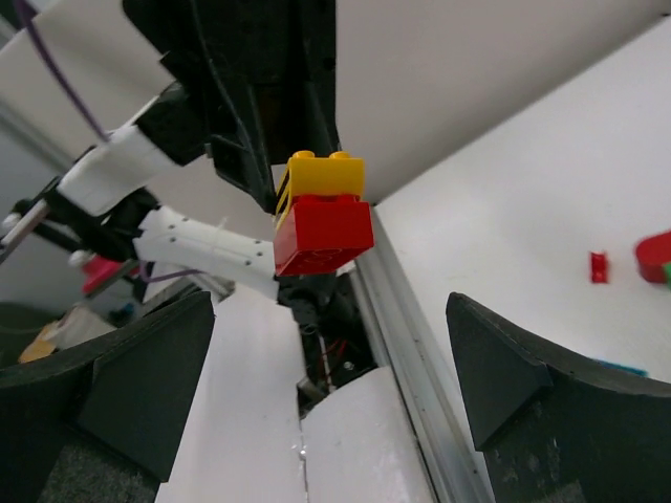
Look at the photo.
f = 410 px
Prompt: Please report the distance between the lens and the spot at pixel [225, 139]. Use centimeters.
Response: 24.2cm

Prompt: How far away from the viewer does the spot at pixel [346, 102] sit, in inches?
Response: 28.9in

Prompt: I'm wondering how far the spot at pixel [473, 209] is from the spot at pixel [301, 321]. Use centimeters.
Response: 31.5cm

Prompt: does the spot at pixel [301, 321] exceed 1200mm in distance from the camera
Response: No

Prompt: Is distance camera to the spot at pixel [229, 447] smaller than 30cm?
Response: No

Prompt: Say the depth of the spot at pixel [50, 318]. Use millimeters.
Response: 2519mm

